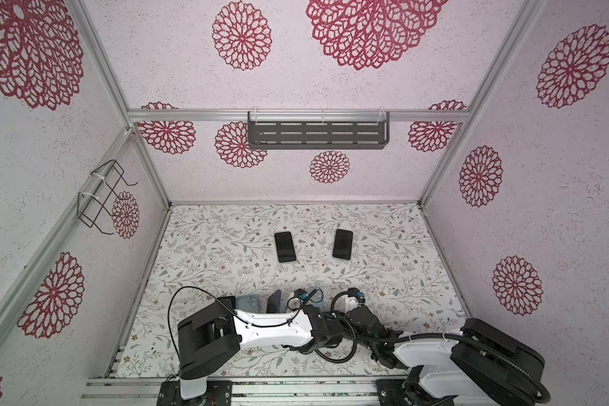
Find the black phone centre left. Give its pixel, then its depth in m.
(285, 249), 1.069 m
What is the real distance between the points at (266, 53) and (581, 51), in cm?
76.3
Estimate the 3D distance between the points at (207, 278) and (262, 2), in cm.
86.1
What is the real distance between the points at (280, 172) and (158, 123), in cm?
49.6
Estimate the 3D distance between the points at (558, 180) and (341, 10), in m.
0.704
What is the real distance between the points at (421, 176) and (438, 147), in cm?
14.8
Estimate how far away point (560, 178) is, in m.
0.667
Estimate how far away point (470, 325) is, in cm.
49.5
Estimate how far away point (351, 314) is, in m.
0.707
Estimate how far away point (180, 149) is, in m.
1.057
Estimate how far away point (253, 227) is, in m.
1.152
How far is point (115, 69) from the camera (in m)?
0.839
